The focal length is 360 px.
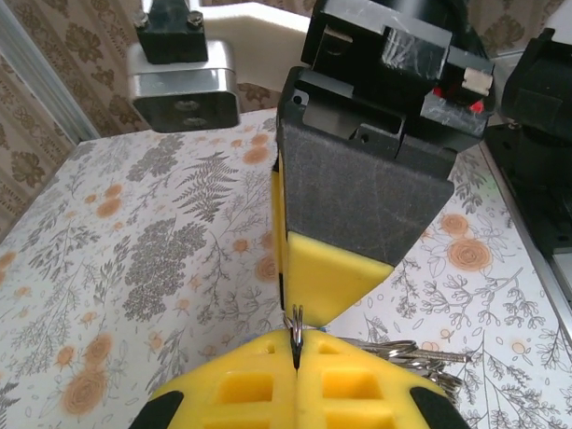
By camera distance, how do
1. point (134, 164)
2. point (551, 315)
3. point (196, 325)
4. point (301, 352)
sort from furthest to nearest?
1. point (134, 164)
2. point (196, 325)
3. point (551, 315)
4. point (301, 352)

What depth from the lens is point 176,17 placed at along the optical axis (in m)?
0.127

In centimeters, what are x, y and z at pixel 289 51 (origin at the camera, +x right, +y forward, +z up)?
(0.1, 13.9, 6.2)

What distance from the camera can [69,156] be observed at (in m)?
0.714

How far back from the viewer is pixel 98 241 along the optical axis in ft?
1.665

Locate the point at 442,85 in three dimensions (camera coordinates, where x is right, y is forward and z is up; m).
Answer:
(0.050, 0.116, 0.041)

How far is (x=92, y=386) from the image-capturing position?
355mm

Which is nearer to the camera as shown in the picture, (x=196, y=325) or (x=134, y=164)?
(x=196, y=325)

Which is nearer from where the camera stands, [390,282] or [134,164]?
[390,282]

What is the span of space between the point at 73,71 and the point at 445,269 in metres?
0.735

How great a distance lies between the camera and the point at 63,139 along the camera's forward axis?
2.474 feet

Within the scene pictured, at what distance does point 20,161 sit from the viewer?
2.143 ft

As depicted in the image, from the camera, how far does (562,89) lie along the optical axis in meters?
0.290

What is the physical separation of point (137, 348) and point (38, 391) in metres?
0.106

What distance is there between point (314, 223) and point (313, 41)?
0.061 metres

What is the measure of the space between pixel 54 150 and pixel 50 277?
36.0 cm

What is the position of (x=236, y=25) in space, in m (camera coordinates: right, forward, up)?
(-0.018, 0.132, 0.069)

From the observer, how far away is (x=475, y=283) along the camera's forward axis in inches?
13.11

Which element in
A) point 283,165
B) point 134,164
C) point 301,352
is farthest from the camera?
point 134,164

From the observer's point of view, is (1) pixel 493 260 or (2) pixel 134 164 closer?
(1) pixel 493 260

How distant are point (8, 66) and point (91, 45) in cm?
15.3

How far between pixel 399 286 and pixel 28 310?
0.443 metres

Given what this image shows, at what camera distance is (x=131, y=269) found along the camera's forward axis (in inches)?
17.93
